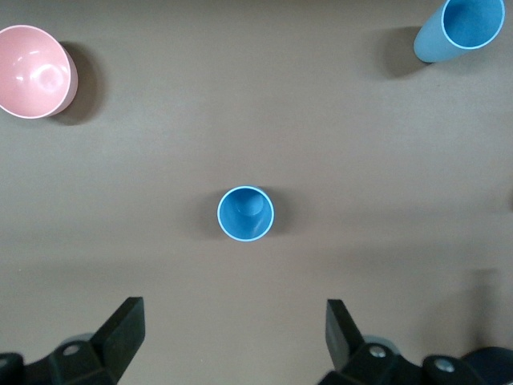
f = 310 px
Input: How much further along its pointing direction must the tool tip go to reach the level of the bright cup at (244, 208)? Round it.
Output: 38 centimeters
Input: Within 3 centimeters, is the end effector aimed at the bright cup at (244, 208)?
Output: yes
